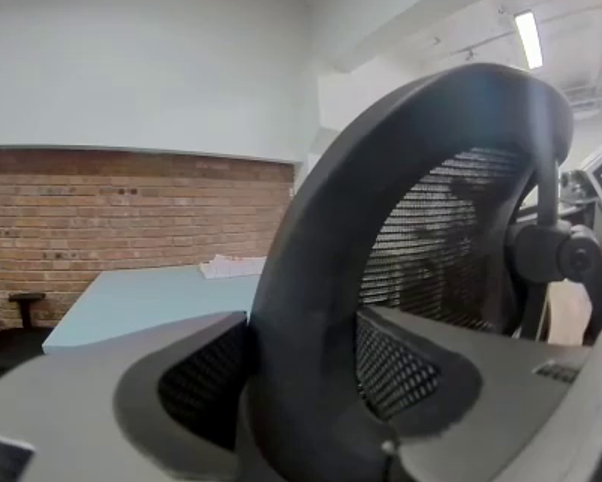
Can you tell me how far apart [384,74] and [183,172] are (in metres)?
2.106

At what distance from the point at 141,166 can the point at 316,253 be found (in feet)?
4.448

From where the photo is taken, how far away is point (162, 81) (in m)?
0.943

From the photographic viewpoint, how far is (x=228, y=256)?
4.677 feet

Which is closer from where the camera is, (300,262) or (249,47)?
(300,262)

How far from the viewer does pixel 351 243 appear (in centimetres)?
8.3

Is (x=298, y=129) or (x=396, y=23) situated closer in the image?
(x=396, y=23)

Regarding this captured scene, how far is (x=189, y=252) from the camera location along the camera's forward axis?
1.270 metres

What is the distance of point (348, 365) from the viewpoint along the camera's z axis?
96mm

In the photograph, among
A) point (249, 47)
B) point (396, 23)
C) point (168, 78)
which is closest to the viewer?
point (396, 23)

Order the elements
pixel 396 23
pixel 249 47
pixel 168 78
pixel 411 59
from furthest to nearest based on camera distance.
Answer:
pixel 411 59
pixel 249 47
pixel 168 78
pixel 396 23

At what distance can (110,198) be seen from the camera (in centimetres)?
95.9

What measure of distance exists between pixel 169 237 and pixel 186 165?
43.5 cm

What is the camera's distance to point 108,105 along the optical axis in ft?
2.660

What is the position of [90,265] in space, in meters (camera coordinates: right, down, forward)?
(-1.114, 0.176, 0.941)

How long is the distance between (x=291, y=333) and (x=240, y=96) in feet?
5.027

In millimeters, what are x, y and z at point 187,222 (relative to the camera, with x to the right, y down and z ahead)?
(-668, -98, 1241)

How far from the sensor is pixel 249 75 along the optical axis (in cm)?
122.8

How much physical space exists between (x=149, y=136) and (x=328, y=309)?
4.396 feet

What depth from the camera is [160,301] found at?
73.6 centimetres

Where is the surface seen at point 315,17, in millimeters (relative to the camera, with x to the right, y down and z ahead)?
(141, -1724, 1243)

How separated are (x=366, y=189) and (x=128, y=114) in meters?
1.391
